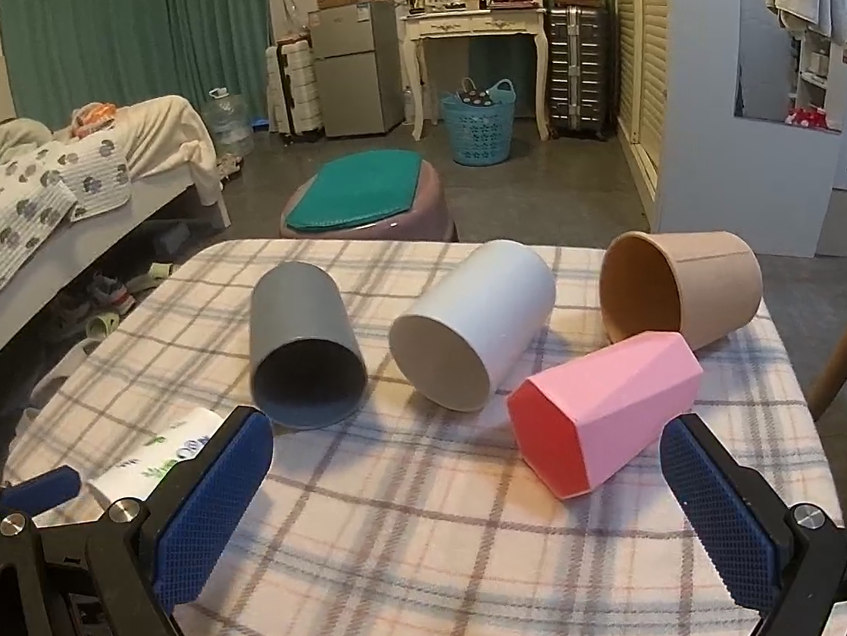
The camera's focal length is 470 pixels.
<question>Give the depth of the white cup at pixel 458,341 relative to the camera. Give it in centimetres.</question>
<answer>Roughly 24.6 centimetres.</answer>
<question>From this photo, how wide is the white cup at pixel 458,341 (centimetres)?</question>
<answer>Around 6.5 centimetres across.</answer>
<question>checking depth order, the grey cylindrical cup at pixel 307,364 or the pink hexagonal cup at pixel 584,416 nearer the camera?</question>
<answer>The pink hexagonal cup is closer.</answer>
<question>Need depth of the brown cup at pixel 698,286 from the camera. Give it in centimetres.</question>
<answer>Its depth is about 25.0 centimetres.</answer>
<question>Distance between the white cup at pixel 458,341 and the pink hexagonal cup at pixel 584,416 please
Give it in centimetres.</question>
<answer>Roughly 8.1 centimetres.</answer>
